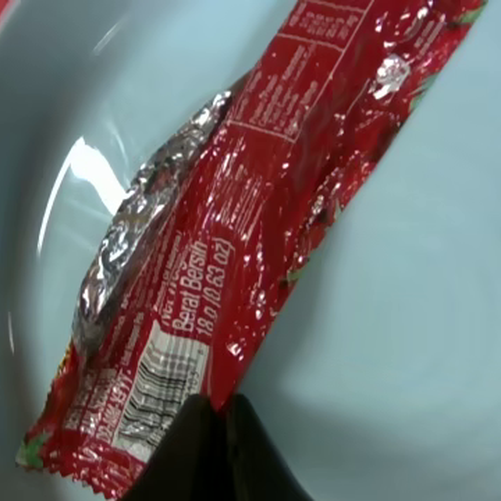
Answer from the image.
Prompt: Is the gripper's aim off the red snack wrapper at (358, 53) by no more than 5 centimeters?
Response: No

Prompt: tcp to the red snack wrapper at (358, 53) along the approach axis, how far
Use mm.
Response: The forward offset of the red snack wrapper at (358, 53) from the gripper's fingertips along the gripper's axis is 24 millimeters.

